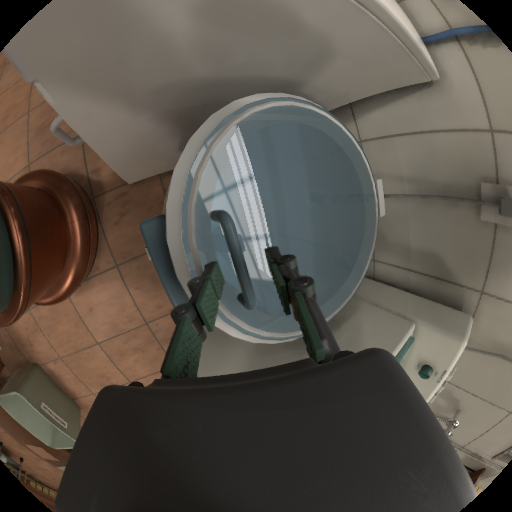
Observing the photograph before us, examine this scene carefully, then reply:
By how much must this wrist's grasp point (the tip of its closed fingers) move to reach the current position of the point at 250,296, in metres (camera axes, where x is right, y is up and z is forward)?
(0.005, -0.023, 0.023)

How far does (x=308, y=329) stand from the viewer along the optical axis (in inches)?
2.99

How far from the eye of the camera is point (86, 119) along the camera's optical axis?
0.142m

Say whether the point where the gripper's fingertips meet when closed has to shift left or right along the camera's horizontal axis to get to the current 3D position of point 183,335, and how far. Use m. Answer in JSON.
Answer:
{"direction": "left", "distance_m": 0.027}

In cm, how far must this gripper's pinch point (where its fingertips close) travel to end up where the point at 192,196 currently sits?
9.2

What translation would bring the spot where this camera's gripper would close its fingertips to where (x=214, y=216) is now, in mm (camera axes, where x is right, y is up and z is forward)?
(-29, 54, 12)

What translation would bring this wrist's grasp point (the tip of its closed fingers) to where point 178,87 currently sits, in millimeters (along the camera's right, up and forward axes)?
(-92, 238, 8)

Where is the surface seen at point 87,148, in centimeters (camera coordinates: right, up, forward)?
(-71.1, 45.3, 52.5)

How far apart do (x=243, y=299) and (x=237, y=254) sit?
64 millimetres

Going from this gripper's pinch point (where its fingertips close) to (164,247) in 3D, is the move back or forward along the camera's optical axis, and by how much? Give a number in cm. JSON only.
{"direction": "forward", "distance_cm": 6.0}

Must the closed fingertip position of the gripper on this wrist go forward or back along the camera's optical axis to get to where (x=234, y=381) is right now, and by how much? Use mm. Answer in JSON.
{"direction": "back", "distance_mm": 123}

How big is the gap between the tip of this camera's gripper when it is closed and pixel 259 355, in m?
0.264

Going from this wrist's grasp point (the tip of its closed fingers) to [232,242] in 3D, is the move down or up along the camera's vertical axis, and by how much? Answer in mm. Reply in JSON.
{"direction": "up", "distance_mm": 29}

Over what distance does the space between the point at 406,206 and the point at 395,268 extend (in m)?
0.174

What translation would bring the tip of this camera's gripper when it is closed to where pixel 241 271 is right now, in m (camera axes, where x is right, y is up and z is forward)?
(-0.003, 0.002, 0.013)

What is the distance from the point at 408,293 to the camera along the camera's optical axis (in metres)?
0.381

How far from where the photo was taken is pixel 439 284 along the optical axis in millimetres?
325

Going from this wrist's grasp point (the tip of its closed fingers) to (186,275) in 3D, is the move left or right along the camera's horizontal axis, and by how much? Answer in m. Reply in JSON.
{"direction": "left", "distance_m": 0.065}

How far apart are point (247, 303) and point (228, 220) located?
0.085 m

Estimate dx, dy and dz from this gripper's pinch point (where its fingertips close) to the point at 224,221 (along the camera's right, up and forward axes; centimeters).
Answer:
(-1.7, 4.7, -0.1)
